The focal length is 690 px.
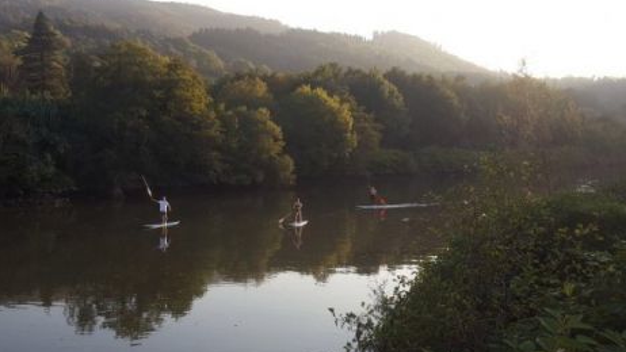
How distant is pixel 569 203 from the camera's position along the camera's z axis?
11.3 m

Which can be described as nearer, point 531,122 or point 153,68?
point 531,122

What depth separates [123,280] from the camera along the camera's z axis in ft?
62.1

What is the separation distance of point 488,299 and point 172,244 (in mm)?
18565

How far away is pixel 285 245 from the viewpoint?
2597cm

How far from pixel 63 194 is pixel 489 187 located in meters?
37.2

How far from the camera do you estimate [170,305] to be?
16323 millimetres

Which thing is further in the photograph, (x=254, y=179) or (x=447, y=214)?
(x=254, y=179)

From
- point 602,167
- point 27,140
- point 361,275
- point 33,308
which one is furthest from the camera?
point 602,167

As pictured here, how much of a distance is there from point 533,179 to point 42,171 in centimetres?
3374

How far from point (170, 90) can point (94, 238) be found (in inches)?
871

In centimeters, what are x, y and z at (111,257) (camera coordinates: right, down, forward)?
(-667, 272, 2252)

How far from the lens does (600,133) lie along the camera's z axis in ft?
245

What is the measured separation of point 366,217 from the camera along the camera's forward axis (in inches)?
1359

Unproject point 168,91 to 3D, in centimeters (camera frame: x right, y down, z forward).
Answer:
(-993, -583, 4704)

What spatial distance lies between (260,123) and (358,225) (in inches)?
862

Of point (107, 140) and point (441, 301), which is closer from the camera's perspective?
point (441, 301)

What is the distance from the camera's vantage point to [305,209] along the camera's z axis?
3912cm

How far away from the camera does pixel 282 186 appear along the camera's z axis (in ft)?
173

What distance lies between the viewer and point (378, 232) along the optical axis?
96.1ft

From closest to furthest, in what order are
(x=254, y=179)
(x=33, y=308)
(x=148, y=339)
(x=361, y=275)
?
1. (x=148, y=339)
2. (x=33, y=308)
3. (x=361, y=275)
4. (x=254, y=179)

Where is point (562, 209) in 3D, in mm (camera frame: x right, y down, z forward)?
(3951, 527, 11153)

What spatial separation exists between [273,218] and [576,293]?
27.5 metres
